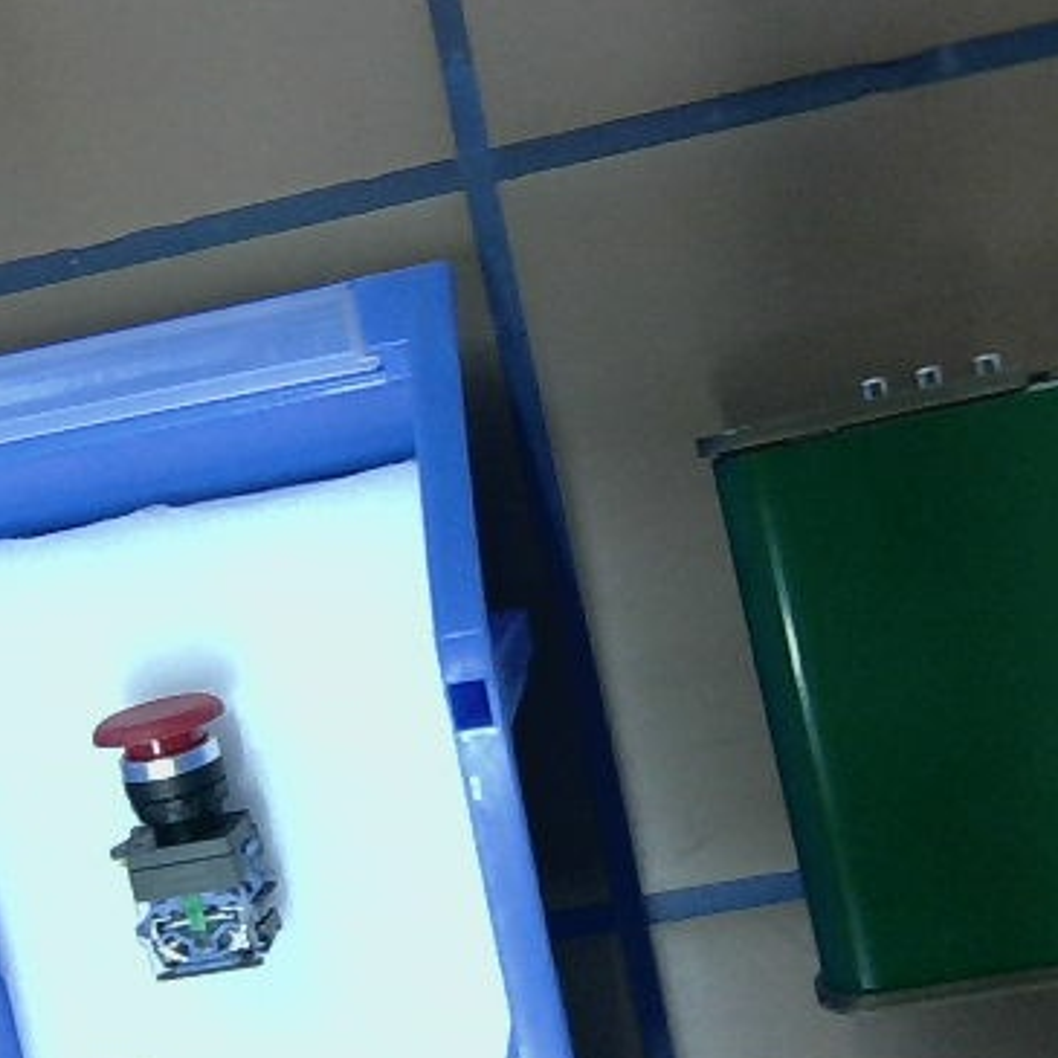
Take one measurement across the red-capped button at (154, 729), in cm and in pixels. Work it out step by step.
Real size ≈ 3.5 cm
Endpoints: (97, 744), (221, 713)
Size in the image = √((221 - 97)² + (744 - 713)²) = 128 px
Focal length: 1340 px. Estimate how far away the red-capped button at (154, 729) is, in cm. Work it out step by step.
Distance = focal length × real size / size in the image = 1340 × 3.5 / 128 = 36.6 cm
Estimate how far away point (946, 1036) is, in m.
0.431
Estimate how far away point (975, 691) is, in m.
0.349
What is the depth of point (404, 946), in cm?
41.2
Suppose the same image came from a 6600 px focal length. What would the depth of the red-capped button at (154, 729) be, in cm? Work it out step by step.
Distance = focal length × real size / size in the image = 6600 × 3.5 / 128 = 180.5 cm
